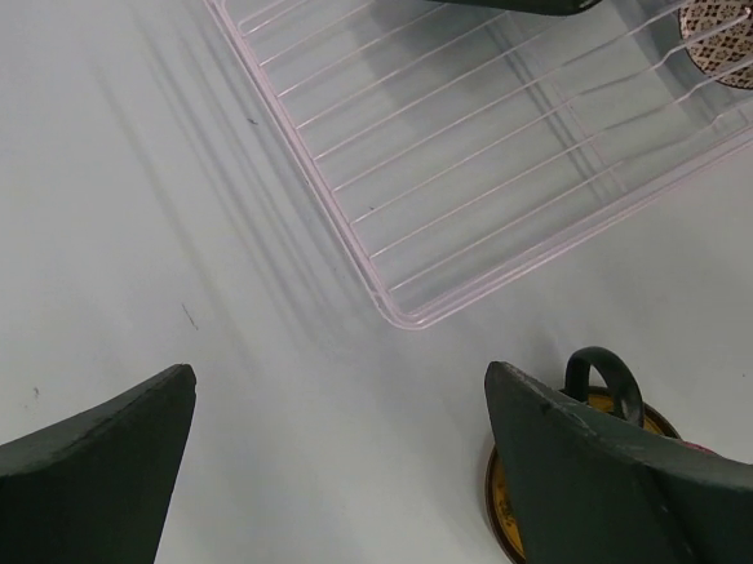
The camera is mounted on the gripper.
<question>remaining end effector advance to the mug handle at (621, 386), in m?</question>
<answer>0.07 metres</answer>
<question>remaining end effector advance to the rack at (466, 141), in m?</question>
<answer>0.28 metres</answer>
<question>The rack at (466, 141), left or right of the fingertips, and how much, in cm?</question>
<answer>10 centimetres right</answer>
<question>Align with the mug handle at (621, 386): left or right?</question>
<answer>right</answer>
